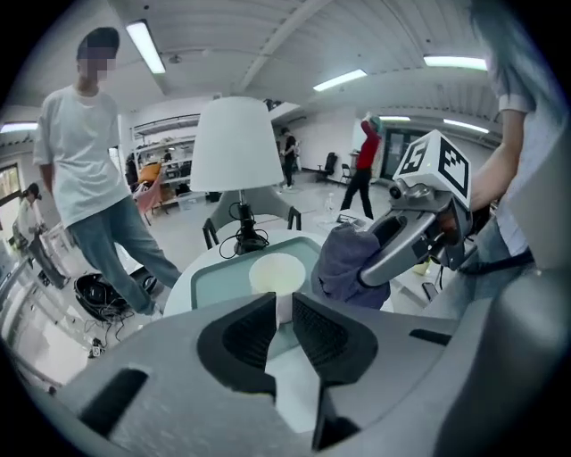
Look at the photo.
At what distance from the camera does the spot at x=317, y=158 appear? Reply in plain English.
From the lens, the spot at x=317, y=158 is about 464.2 cm away.

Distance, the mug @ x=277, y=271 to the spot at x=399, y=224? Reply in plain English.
distance from the mug @ x=277, y=271 to the spot at x=399, y=224 is roughly 17.6 cm

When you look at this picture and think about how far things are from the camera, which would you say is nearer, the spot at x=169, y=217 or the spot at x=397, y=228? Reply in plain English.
Comparing how far the spot at x=169, y=217 and the spot at x=397, y=228 are from the camera, the nearer is the spot at x=397, y=228.

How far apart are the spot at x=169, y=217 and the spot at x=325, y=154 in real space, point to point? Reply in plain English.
As the crow flies, the spot at x=169, y=217 to the spot at x=325, y=154 is 491.6 cm.

